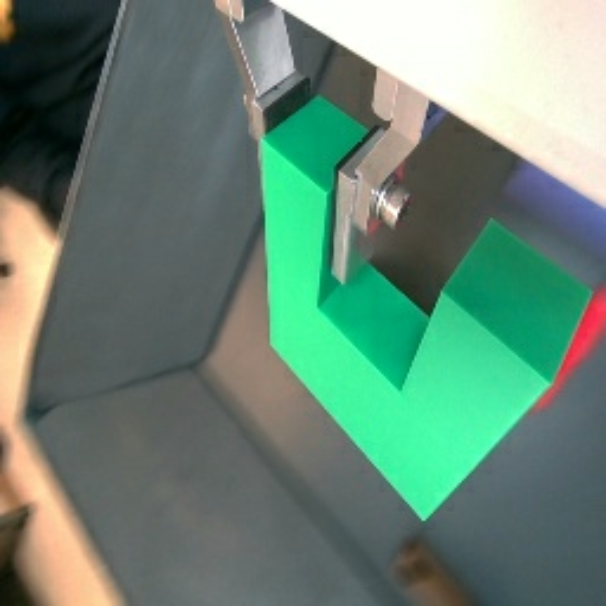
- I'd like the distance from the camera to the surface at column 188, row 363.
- 533 mm.
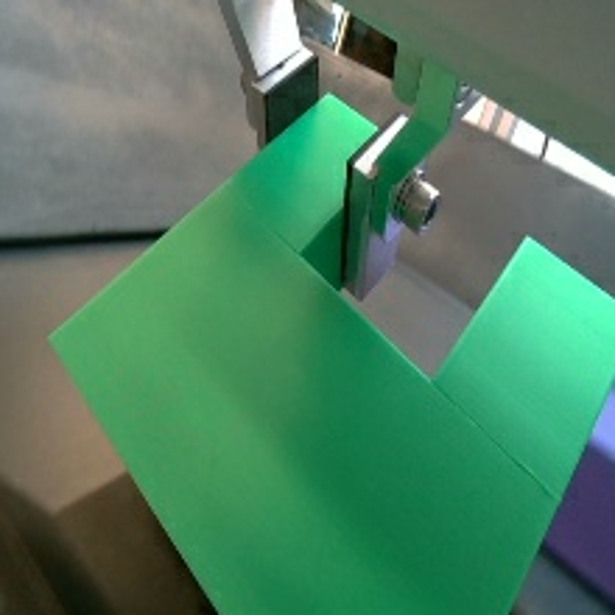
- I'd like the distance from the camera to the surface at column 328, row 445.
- 91 mm.
